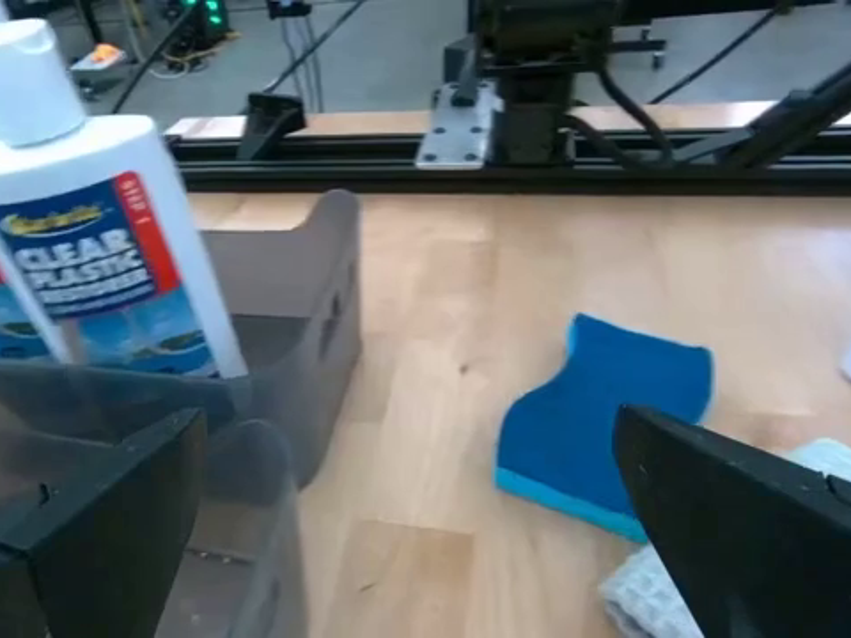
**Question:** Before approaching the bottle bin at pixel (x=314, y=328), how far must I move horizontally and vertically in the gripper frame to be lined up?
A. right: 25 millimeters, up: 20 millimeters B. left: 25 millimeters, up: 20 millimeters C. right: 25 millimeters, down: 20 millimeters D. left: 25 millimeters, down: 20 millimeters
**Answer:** D

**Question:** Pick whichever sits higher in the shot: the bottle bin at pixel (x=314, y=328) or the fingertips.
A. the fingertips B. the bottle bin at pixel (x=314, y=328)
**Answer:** B

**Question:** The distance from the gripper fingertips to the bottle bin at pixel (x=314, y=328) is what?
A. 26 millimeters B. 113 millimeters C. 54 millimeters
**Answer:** B

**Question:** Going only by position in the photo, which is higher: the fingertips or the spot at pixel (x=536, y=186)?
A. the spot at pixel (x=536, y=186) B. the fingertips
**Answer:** A

